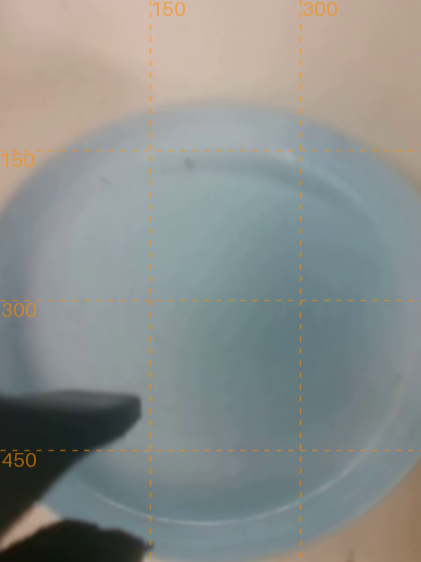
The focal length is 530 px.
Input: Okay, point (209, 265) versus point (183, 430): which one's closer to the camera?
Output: point (183, 430)
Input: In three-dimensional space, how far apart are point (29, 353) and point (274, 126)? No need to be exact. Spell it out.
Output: seven inches
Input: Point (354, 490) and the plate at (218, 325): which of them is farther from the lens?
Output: the plate at (218, 325)
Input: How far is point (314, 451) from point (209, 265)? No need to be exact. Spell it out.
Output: four inches
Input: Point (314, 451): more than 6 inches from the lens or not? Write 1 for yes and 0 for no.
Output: 1
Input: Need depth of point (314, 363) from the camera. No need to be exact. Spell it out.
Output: eight inches
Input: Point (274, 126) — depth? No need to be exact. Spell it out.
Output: eleven inches
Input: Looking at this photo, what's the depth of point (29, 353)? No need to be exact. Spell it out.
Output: eight inches
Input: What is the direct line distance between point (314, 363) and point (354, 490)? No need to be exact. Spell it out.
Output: two inches
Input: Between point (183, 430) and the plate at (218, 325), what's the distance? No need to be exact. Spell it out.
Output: two inches
